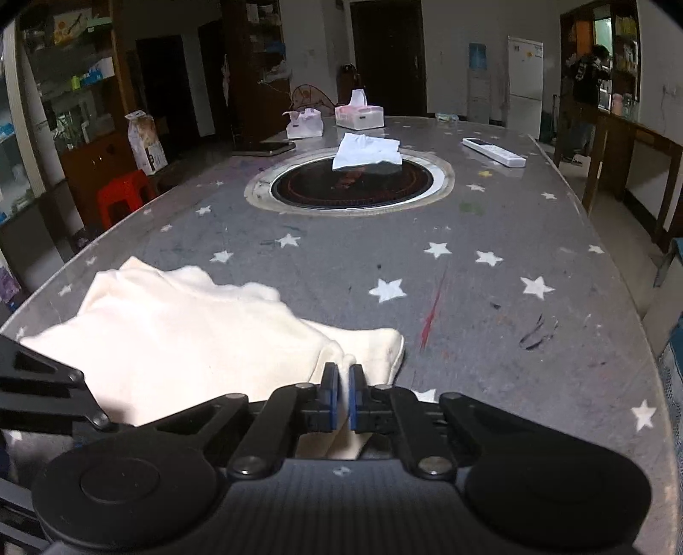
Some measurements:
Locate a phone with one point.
x=265, y=147
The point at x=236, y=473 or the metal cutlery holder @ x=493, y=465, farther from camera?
Metal cutlery holder not visible.
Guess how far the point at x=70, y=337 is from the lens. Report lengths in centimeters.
Roughly 18.8 cm.
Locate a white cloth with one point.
x=367, y=150
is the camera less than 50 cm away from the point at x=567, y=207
Yes.
